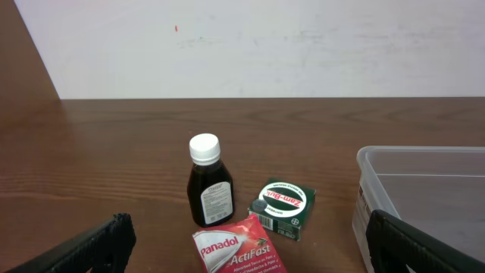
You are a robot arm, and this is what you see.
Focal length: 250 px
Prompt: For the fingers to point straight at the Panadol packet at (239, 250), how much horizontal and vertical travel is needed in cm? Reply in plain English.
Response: Move 0.5 cm to the left and 12.1 cm down to align with the Panadol packet at (239, 250).

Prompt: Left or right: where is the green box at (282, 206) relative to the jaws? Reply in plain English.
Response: Hmm, right.

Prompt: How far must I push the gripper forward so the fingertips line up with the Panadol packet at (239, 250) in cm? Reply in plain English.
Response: 8.6 cm from the fingertips.

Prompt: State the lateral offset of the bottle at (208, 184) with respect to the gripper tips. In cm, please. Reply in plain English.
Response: Maybe 3.8 cm to the left.

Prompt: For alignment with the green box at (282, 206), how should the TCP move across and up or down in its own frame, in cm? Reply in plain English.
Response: To center the green box at (282, 206) on the tool axis, the gripper moves 4.3 cm to the right and 12.3 cm down.

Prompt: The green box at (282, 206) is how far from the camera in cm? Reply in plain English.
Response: It's 28.2 cm away.

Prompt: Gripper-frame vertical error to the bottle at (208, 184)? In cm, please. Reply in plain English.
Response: The up/down offset of the bottle at (208, 184) from the tool axis, in the end effector's frame, is 8.4 cm down.

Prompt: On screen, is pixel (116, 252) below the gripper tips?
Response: Yes.

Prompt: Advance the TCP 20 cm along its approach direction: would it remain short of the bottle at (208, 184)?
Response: No

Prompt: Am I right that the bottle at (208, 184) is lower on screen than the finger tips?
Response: No.

